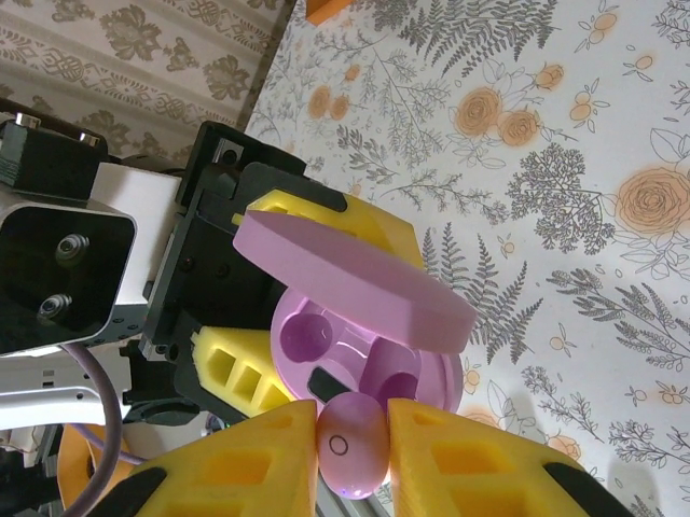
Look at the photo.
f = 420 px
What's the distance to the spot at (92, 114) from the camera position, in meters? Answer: 0.566 m
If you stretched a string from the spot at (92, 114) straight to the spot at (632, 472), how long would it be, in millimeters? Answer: 684 mm
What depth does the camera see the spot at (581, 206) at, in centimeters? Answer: 27.5 cm
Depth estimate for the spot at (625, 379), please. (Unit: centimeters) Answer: 24.5 cm
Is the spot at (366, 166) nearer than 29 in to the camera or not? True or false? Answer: true
